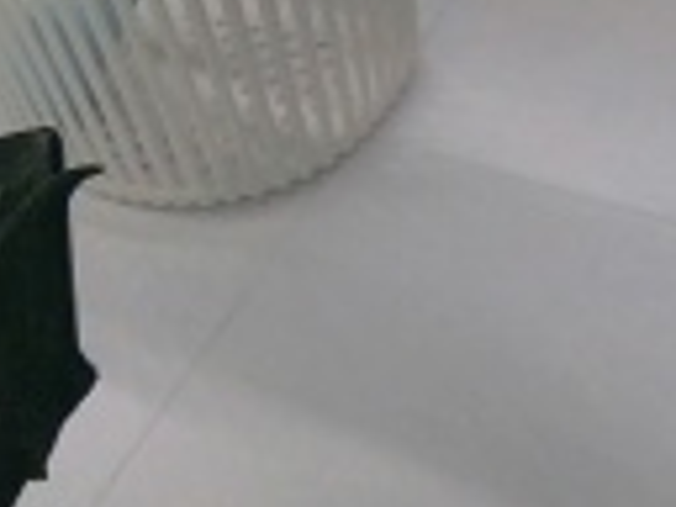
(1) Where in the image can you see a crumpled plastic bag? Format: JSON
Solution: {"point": null}
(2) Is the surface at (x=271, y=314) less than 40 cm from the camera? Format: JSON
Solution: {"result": true}
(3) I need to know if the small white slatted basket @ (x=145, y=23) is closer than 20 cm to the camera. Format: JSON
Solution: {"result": false}
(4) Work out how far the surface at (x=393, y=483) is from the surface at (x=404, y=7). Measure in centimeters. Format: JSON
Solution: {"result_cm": 11.9}
